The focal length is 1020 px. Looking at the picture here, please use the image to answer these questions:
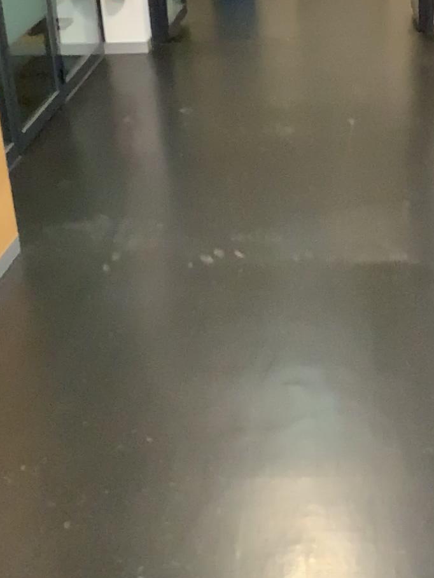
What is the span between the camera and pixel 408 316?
3.39 meters

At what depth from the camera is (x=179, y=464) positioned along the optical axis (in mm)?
2676

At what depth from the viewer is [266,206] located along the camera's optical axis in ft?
14.5

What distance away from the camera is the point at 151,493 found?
2.57m

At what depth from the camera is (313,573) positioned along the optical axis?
223 cm

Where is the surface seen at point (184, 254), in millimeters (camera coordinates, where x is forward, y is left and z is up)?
(4001, 125, 135)

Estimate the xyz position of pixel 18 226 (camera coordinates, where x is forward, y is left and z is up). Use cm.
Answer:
(439, 85, 27)

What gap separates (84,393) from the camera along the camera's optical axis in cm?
306

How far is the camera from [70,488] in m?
2.61

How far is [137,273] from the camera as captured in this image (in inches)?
152

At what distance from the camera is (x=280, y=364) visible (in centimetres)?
314

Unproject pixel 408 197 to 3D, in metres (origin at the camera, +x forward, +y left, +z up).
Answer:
(4.41, -0.84, 0.40)
